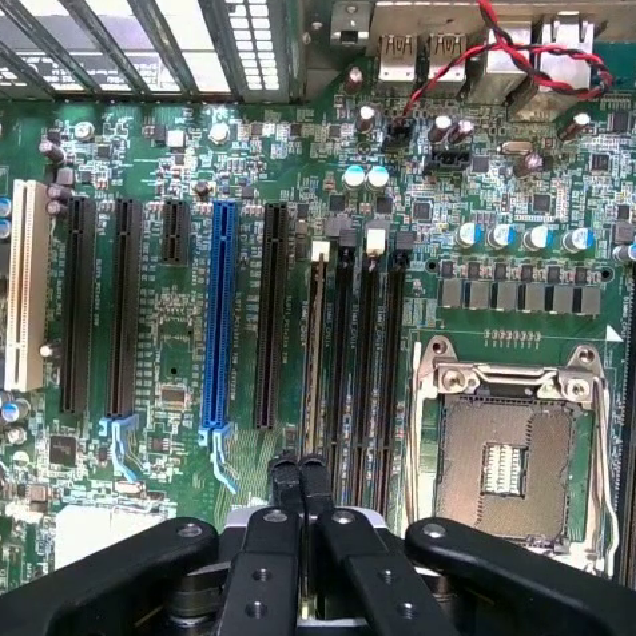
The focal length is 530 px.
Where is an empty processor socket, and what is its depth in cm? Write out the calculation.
Position in the image: (509, 462)
Edge pixels: (443, 464), (561, 472)
Apparent size = √((561 - 443)² + (472 - 464)²) = 118 px
Real size ≈ 4.6 cm
Depth = focal length · real size / apparent size = 530 · 4.6 / 118 = 20.7 cm
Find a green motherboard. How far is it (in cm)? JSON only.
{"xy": [178, 307], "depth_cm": 22.1}
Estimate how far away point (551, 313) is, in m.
0.205
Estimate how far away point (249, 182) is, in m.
0.216
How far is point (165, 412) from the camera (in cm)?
22.2
